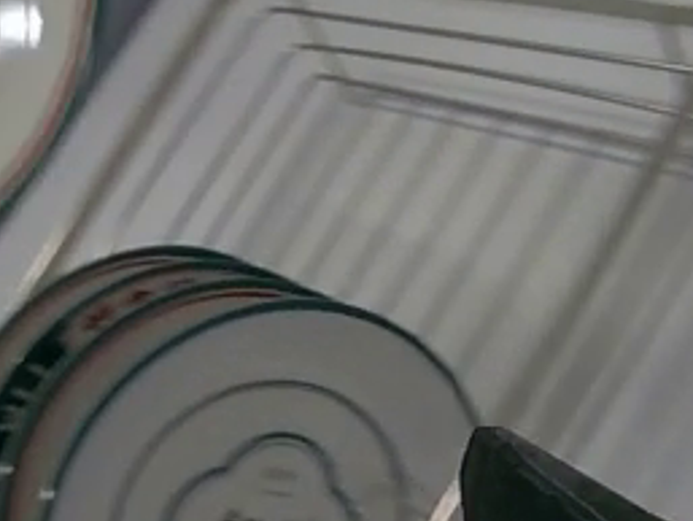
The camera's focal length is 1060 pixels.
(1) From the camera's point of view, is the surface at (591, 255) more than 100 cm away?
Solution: Nope
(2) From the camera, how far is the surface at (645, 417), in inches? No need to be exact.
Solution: 19 in from the camera.
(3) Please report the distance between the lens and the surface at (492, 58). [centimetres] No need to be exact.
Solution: Maybe 64 cm.
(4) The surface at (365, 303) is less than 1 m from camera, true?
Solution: Yep
